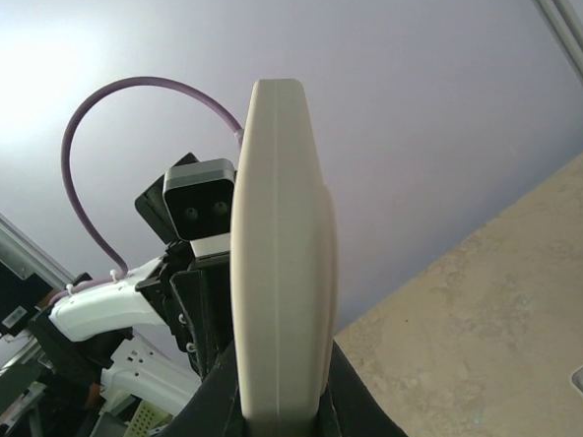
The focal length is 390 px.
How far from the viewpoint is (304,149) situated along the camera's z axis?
6.2 cm

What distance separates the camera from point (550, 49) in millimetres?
676

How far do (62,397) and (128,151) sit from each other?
339.3 cm

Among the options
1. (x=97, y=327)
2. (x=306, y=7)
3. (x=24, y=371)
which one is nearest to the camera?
(x=97, y=327)

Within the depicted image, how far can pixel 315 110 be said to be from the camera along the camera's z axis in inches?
27.67

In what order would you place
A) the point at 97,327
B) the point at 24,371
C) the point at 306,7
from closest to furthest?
the point at 97,327 → the point at 306,7 → the point at 24,371

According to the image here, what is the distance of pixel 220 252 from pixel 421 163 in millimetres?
587

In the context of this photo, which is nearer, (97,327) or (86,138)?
(97,327)

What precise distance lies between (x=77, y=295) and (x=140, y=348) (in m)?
0.12

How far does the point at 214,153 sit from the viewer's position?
723 millimetres

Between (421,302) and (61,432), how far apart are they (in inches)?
142.08

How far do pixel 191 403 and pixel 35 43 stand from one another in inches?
31.67

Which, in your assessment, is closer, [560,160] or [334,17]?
[334,17]

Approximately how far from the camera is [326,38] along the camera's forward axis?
2.176ft

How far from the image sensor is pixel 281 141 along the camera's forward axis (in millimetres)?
63

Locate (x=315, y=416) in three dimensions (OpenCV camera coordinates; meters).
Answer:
(0.004, 0.032, 0.061)

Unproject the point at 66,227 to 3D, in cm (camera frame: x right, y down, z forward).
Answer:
(-46.1, 1.9, 77.2)

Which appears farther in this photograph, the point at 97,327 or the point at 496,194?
the point at 496,194

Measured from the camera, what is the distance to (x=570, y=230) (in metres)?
0.57

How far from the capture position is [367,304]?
833 mm

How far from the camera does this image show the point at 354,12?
0.65m

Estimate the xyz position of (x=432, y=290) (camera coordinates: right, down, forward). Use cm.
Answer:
(25.0, 12.8, 68.6)

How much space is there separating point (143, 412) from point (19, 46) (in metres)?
0.89
